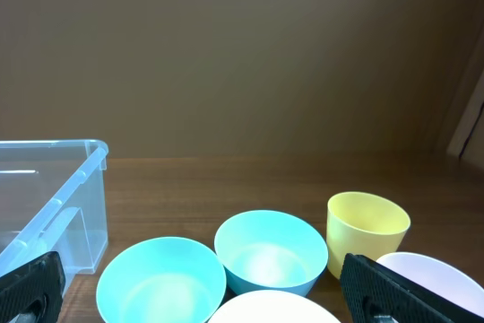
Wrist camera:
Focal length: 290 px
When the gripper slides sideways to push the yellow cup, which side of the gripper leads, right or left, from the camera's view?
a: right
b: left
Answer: a
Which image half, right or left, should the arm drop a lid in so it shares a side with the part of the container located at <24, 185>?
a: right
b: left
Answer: b
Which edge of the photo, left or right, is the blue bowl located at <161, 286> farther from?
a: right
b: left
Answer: a
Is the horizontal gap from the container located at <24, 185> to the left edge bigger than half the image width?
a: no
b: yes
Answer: a
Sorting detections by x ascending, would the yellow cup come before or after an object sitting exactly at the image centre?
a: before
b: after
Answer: b
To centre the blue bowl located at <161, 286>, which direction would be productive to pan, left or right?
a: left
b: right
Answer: a
